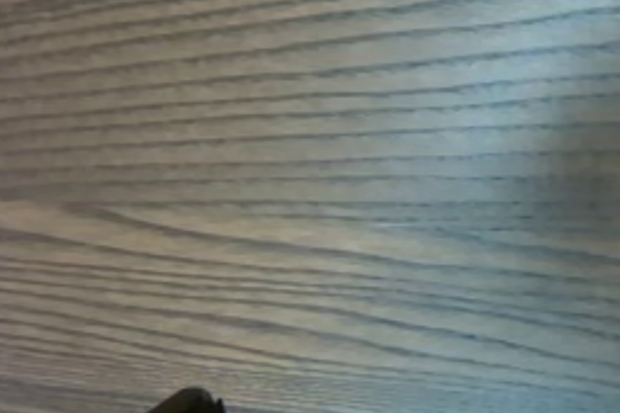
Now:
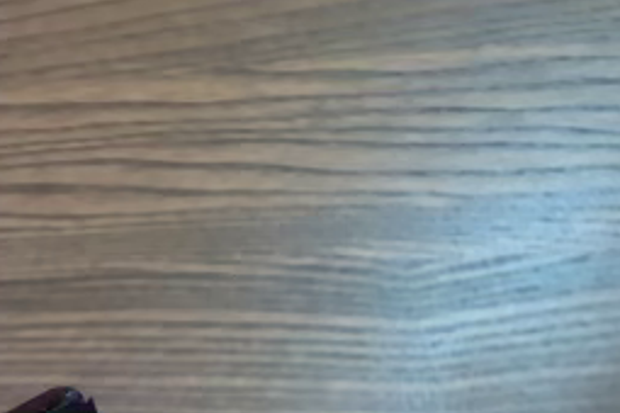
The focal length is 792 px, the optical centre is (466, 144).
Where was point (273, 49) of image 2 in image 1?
[496, 216]
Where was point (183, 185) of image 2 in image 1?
[404, 345]
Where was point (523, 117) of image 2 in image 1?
out of view
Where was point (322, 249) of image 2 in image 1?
out of view
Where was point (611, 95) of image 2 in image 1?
out of view
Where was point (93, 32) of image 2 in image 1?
[298, 168]
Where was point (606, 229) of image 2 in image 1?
out of view
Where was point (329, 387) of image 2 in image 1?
out of view
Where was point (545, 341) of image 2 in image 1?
out of view
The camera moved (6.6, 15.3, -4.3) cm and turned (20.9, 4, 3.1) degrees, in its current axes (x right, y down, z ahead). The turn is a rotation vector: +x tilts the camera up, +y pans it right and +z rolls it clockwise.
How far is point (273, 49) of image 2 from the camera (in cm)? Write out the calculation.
In image 1: (496, 216)
Lens distortion: small
With the camera's turn undone = (496, 216) rotated by (-20.9, -4, -3.1) degrees = (453, 531)
Parallax in y = 531 - 49 = 482 px
Pixels from centre = 531 - 144 = 387 px
Depth = (focal length * move down - pixels from centre * move ahead) / parallax = (792 * 15.3 - 387 * (-4.3)) / 482 = (12117.6 - (-1664.1)) / 482 = 13781.7 / 482 = 28.6 cm
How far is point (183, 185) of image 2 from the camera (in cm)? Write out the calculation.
In image 1: (404, 345)
Lens distortion: small
With the camera's turn undone = (404, 345) rotated by (-20.9, -4, -3.1) degrees = (352, 711)
Parallax in y = 711 - 185 = 526 px
Pixels from centre = 711 - 144 = 567 px
Depth = (focal length * move down - pixels from centre * move ahead) / parallax = (792 * 15.3 - 567 * (-4.3)) / 526 = (12117.6 - (-2438.1)) / 526 = 14555.7 / 526 = 27.7 cm
